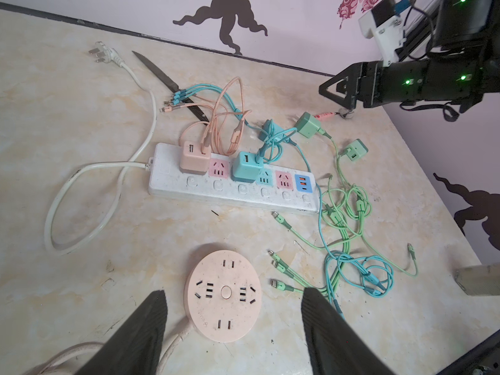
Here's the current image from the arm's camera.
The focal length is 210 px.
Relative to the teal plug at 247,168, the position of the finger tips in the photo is lower.
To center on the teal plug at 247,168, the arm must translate right.
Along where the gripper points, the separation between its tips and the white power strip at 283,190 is 0.271 meters.
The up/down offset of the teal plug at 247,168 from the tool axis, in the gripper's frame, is 0.040 meters down.
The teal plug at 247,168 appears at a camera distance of 0.323 meters.
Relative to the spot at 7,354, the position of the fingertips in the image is higher.
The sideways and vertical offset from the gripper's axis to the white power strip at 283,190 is 0.092 meters to the right and 0.097 meters down.
